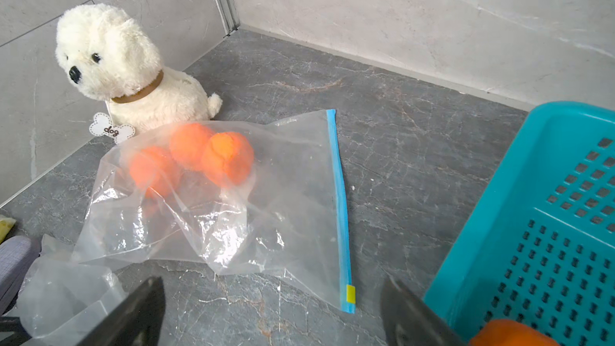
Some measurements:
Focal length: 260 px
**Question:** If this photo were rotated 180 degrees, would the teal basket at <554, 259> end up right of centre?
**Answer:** No

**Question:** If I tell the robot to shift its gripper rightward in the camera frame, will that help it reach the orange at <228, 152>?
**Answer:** No

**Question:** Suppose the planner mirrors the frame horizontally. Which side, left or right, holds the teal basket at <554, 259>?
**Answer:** Left

